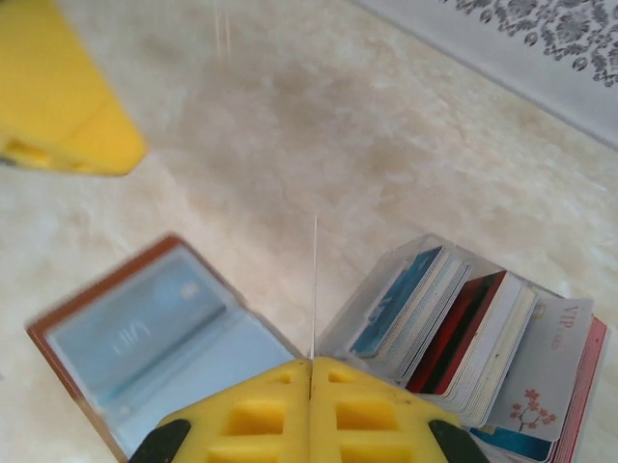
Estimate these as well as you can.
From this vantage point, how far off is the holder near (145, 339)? Its depth is about 22 centimeters.
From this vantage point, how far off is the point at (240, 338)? Its depth is about 23 centimeters.
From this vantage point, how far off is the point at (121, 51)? Its depth is about 39 centimeters.
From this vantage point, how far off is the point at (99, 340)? Its depth is about 22 centimeters.
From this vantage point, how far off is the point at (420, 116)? Its depth is about 39 centimeters.
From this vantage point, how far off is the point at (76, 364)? Its depth is about 21 centimeters.
